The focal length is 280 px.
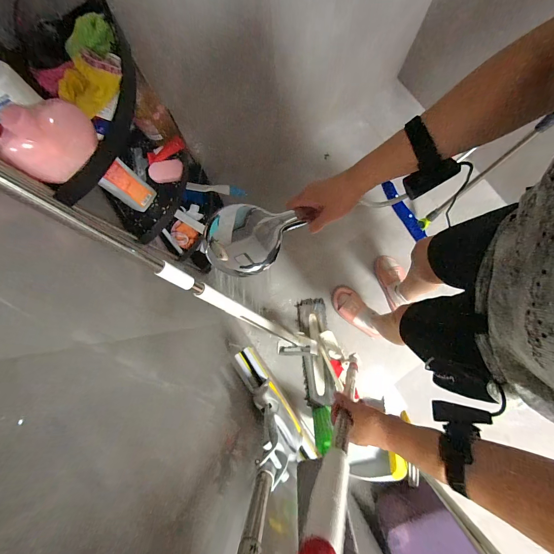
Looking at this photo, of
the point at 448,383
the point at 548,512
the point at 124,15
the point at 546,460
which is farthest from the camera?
the point at 124,15

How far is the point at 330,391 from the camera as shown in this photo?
120.5cm

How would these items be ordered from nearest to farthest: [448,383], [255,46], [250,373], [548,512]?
[548,512], [448,383], [250,373], [255,46]

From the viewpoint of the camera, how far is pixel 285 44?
1085 millimetres

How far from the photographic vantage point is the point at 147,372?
397 millimetres

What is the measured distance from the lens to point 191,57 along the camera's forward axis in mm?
1056

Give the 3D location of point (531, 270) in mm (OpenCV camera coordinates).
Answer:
(213, -5, 234)

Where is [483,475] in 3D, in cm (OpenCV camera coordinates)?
(23.9, 23.1, 32.4)

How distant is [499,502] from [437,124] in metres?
0.438

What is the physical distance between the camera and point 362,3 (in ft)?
3.308

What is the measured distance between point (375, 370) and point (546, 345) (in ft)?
3.710

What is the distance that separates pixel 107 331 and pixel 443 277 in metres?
0.761

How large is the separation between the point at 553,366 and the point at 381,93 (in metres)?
1.597

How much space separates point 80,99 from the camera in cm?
44.1

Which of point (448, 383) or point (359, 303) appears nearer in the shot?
point (448, 383)

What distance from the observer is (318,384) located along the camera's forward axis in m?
1.221

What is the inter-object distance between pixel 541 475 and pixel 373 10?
1.433 m

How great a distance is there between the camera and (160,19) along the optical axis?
933mm

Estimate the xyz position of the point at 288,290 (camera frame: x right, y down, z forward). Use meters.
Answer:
(0.052, 0.063, 1.300)

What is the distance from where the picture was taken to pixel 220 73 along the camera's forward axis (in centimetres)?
114.2

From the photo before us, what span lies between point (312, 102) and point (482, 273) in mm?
1249

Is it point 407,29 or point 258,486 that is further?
point 407,29

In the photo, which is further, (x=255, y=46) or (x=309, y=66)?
(x=309, y=66)
